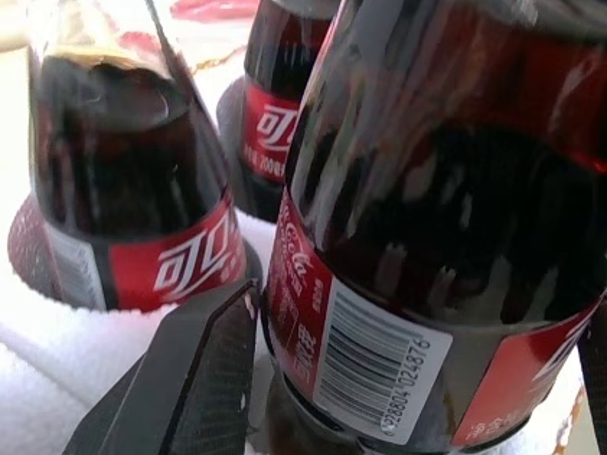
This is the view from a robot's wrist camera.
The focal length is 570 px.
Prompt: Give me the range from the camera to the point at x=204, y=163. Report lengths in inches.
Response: 5.9 inches

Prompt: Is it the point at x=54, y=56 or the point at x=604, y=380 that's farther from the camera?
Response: The point at x=54, y=56

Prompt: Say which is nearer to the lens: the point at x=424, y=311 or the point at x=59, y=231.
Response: The point at x=424, y=311

